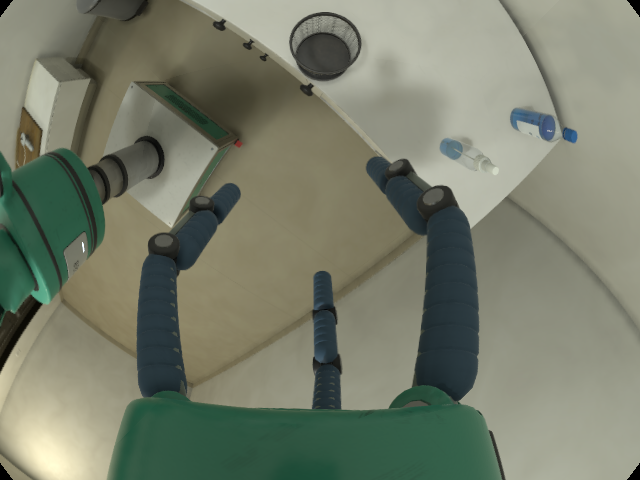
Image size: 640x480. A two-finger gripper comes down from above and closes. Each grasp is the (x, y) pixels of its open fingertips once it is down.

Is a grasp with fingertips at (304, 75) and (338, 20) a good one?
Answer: Yes

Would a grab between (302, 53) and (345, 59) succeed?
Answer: No

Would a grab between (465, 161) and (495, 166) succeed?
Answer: Yes

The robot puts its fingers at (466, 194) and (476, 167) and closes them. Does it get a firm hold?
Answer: No

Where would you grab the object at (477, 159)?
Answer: [[476, 176], [485, 149]]

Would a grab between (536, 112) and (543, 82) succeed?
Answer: No

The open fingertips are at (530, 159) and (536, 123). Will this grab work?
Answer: No

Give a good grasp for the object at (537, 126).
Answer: [[535, 143], [539, 106]]

